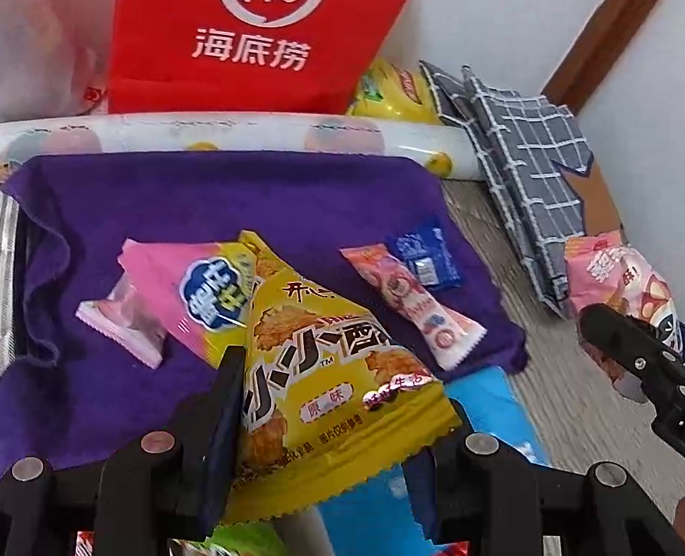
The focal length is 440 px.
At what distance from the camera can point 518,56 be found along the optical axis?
579mm

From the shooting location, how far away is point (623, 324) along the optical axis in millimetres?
164

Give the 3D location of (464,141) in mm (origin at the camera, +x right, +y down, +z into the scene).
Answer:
(136, -148, 456)

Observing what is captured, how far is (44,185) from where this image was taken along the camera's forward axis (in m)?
0.243

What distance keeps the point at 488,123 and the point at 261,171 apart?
254mm

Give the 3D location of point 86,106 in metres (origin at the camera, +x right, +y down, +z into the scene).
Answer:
(-0.225, -0.149, 0.320)

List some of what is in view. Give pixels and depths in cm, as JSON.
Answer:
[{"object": "purple towel", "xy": [196, 205], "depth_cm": 31.1}, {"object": "pink-and-yellow snack bag", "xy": [196, 298], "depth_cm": 21.6}, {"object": "yellow snack bag", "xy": [326, 383], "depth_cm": 8.5}, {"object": "rolled printed sheet", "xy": [140, 139], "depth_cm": 27.7}, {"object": "small pink packet", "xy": [121, 323], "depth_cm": 21.7}, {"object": "small blue packet", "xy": [421, 254], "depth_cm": 35.0}]

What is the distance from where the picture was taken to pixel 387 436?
75 mm

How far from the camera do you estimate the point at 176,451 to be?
0.237 feet

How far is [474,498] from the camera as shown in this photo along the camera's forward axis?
0.070 m

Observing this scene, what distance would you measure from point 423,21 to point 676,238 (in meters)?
0.496

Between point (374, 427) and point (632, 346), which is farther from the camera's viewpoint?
point (632, 346)

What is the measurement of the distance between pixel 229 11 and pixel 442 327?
0.278 metres

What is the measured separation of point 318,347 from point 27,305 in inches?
7.63

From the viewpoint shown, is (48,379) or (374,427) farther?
(48,379)

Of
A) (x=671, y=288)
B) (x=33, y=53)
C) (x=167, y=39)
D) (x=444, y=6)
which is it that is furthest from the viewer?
(x=671, y=288)

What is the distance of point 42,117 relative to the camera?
10.40 inches

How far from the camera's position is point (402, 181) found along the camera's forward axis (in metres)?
0.395
